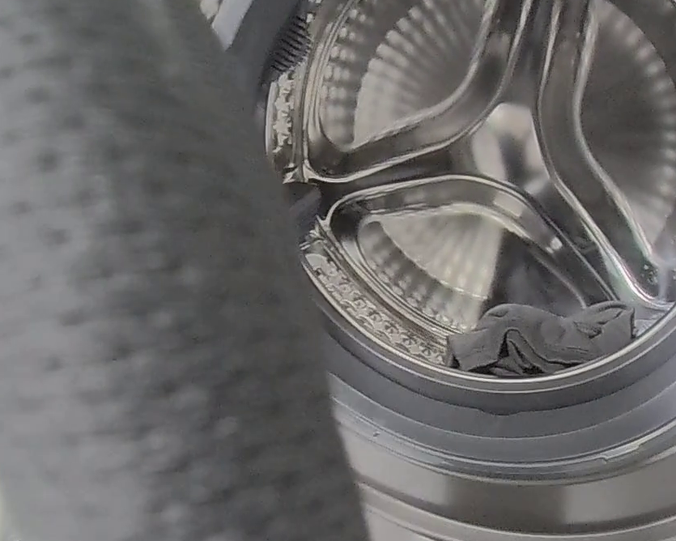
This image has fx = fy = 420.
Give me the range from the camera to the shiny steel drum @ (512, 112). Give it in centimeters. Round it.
That's 42 centimeters.

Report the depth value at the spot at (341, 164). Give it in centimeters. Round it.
55 centimeters or so.

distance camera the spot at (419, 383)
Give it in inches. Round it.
Depth: 12 inches.

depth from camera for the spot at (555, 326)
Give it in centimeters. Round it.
About 33 centimeters from the camera.

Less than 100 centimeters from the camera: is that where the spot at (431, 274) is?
Yes.

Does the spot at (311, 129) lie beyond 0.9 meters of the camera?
No.

